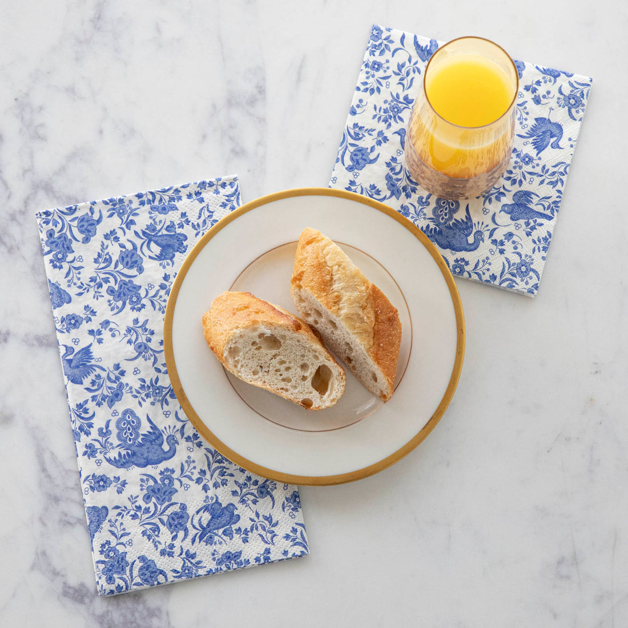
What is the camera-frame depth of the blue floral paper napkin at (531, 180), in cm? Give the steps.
Opposite edges: (343, 130), (564, 187)
Actual span parallel to the image plane ≈ 12.2 cm
Apparent span = √((564 - 343)² + (187 - 130)²) = 228 px
Focal length ≈ 1550 px
Distance from the camera = focal length × actual span / apparent span = 1550 × 12.2 / 228 = 82.9 cm
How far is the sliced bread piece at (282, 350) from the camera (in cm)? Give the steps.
Opposite edges: (206, 312), (344, 391)
Actual span parallel to the image plane ≈ 8.3 cm
Apparent span = √((344 - 206)² + (391 - 312)²) = 159 px
Distance from the camera = focal length × actual span / apparent span = 1550 × 8.3 / 159 = 80.9 cm
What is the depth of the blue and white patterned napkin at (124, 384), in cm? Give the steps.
Opposite edges: (131, 194), (205, 576)
Actual span parallel to the image plane ≈ 20.8 cm
Apparent span = √((205 - 131)² + (576 - 194)²) = 389 px
Distance from the camera = focal length × actual span / apparent span = 1550 × 20.8 / 389 = 82.9 cm
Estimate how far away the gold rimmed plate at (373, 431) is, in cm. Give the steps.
Opposite edges: (163, 335), (466, 335)
Actual span parallel to the image plane ≈ 15.9 cm
Apparent span = 466 - 163 = 303 px
Distance from the camera = focal length × actual span / apparent span = 1550 × 15.9 / 303 = 81.3 cm
